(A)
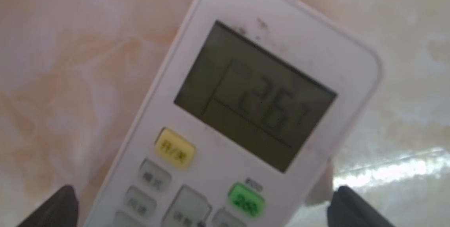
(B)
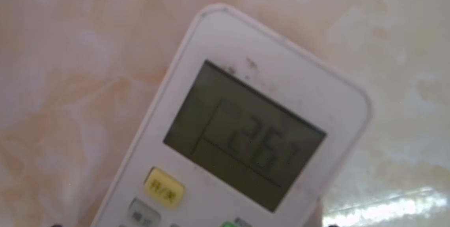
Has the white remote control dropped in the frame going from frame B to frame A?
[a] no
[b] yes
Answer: [a]
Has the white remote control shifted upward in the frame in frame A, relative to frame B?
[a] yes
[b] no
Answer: [a]
